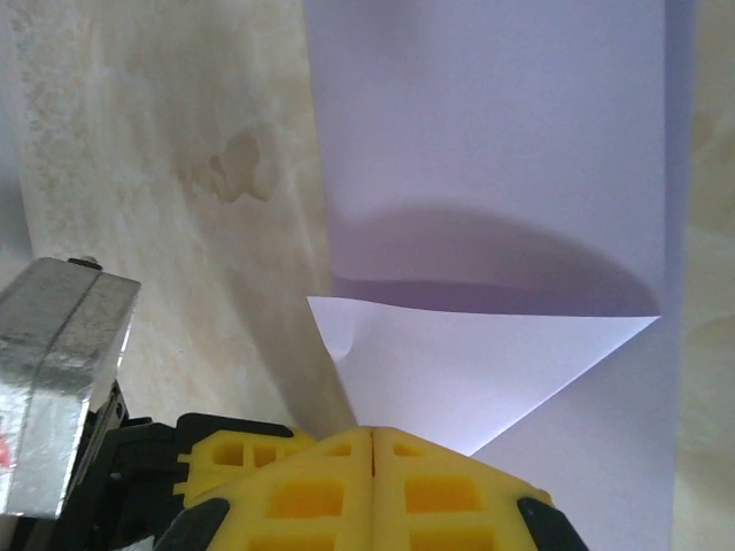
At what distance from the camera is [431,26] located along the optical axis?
0.109 m

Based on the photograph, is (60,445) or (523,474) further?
(523,474)

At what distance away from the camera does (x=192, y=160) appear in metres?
0.210

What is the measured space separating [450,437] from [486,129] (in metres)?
0.083

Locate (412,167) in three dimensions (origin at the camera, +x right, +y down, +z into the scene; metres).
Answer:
(0.012, -0.030, 0.121)

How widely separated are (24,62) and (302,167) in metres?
0.429

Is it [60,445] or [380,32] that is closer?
[60,445]

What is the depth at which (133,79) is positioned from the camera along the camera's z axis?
244mm

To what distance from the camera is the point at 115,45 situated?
0.830ft

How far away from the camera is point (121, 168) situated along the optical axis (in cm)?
28.1

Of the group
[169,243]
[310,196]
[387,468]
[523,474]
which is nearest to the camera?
[387,468]

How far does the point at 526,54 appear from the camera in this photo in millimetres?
94

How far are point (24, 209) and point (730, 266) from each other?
68.6cm

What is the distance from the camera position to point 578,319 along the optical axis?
9.7 centimetres

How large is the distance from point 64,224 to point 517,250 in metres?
0.448

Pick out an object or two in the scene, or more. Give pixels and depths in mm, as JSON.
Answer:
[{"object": "sheet", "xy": [494, 138], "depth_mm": 103}, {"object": "silver metal block", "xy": [57, 379], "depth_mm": 85}]

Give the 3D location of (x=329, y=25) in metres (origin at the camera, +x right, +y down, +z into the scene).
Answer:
(-0.011, -0.076, 0.133)

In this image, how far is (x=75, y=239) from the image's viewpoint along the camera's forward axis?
39.9 cm
